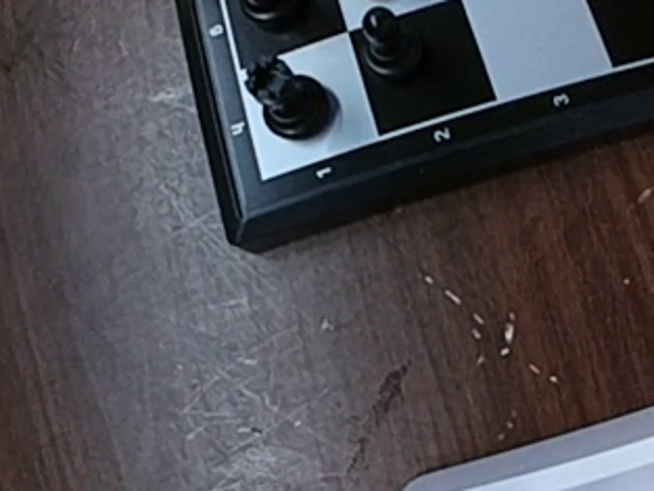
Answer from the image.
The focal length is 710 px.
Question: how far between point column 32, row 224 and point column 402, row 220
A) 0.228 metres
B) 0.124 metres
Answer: B)

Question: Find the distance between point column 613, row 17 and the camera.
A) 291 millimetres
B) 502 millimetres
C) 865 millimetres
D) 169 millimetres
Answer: D)

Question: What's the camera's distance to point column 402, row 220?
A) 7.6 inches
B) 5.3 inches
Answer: A)

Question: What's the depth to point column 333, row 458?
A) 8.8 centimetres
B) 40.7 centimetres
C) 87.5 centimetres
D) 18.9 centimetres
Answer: D)

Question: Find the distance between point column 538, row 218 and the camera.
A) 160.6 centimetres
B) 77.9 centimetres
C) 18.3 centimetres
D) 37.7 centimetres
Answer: C)

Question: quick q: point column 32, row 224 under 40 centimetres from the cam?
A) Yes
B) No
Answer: A)

